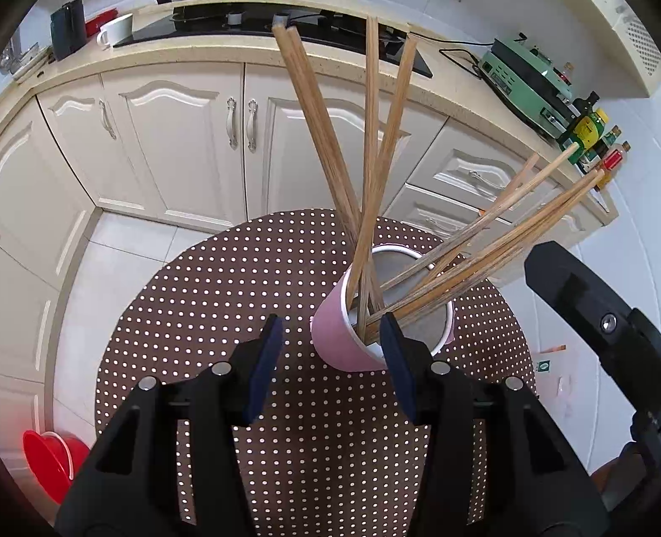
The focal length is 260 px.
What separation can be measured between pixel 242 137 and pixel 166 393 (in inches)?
22.25

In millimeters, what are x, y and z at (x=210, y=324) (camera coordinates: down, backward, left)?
(53, -217, 110)

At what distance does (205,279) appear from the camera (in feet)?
0.762

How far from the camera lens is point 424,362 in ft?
0.279

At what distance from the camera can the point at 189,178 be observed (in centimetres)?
63.6

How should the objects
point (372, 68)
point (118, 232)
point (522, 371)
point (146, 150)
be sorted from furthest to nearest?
point (118, 232)
point (146, 150)
point (522, 371)
point (372, 68)

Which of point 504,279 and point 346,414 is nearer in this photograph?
point 346,414

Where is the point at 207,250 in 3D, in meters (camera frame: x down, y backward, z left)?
(-0.017, -0.244, 0.127)

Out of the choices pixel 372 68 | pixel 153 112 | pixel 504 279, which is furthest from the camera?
pixel 504 279

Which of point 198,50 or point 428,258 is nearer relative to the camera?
point 428,258

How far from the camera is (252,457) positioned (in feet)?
0.583

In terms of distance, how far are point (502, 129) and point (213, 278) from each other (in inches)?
21.94

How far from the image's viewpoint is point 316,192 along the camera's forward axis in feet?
2.161

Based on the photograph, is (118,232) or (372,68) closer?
(372,68)

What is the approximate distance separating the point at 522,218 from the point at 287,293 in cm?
74.9

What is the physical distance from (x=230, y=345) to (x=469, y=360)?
260 mm

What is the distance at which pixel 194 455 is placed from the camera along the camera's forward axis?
0.044m

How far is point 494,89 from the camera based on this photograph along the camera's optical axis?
1.610 feet

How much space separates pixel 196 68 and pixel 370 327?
524 millimetres

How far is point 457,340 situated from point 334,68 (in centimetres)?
44.2

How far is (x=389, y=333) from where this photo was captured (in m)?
0.108

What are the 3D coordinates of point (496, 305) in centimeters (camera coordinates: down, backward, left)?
(5.4, -30.1, -22.8)

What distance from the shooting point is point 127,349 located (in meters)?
0.184
